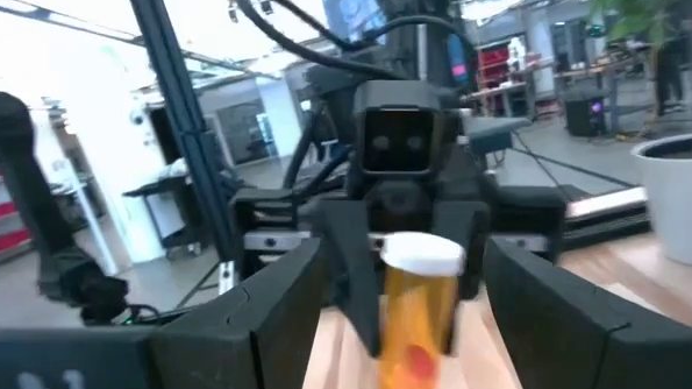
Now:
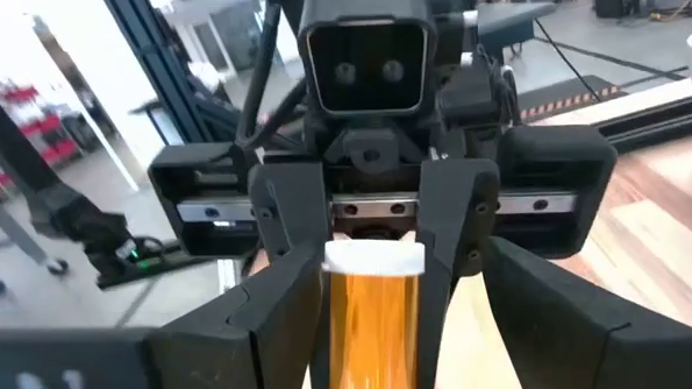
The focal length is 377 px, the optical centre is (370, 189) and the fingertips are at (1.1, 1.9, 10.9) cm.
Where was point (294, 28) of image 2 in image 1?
[337, 119]
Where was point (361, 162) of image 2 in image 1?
[390, 204]
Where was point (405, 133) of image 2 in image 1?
[420, 187]
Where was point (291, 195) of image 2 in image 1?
[343, 222]
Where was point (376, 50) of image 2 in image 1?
[403, 129]
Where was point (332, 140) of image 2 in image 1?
[366, 194]
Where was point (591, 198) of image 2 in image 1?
[555, 244]
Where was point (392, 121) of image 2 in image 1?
[410, 183]
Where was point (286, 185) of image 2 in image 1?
[340, 215]
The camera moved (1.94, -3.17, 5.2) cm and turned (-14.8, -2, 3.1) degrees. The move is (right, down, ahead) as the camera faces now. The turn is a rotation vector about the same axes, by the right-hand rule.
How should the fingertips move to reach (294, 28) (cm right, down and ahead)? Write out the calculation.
In image 1: (337, 119)
Lens distortion: small
Without the rotation = (337, 119) rotated by (14.8, 2, -3.1) degrees = (341, 13)
Parallax in x = 341 - 294 = 47 px
Pixels from centre = 341 - 370 = -29 px
Depth = (focal length * move right - pixels from centre * move ahead) / parallax = (377 * 1.94 - (-29) * 5.2) / 47 = (731.38 - (-150.8)) / 47 = 882.18 / 47 = 18.8 cm
Right of the camera = (x - centre x) * depth / focal length = (294 - 370) * 18.8 / 377 = -3.8 cm
Down from the camera = (y - centre y) * depth / focal length = (28 - 189) * 18.8 / 377 = -8.0 cm
Offset = (right, down, depth) - fingertips = (-3.8, -8.0, 18.8) - (1.1, 1.9, 10.9) = (-4.9, -9.9, 7.9) cm
Between the fingers? no
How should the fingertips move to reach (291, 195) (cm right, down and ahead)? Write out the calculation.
In image 1: (343, 222)
Lens distortion: small
Without the rotation = (343, 222) rotated by (14.8, 2, -3.1) degrees = (355, 125)
Parallax in y = 125 - 195 = -70 px
Pixels from centre = 125 - 189 = -64 px
Depth = (focal length * move down - pixels from centre * move ahead) / parallax = (377 * (-3.17) - (-64) * 5.2) / (-70) = (-1195.09 - (-332.8)) / (-70) = -862.29 / (-70) = 12.3 cm
Right of the camera = (x - centre x) * depth / focal length = (291 - 370) * 12.3 / 377 = -2.6 cm
Down from the camera = (y - centre y) * depth / focal length = (195 - 189) * 12.3 / 377 = 0.2 cm
Offset = (right, down, depth) - fingertips = (-2.6, 0.2, 12.3) - (1.1, 1.9, 10.9) = (-3.7, -1.7, 1.4) cm
Between the fingers? no
